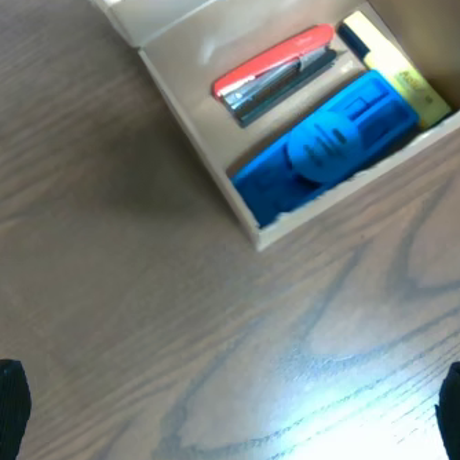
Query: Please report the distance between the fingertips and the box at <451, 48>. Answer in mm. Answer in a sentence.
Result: The box at <451, 48> sits 297 millimetres from the gripper's fingertips.
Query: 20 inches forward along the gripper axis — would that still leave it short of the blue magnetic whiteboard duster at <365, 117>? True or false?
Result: False.
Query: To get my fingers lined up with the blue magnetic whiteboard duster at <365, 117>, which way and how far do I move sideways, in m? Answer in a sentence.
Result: The off-center distance of the blue magnetic whiteboard duster at <365, 117> from the gripper centerline is 0.100 metres to the right.
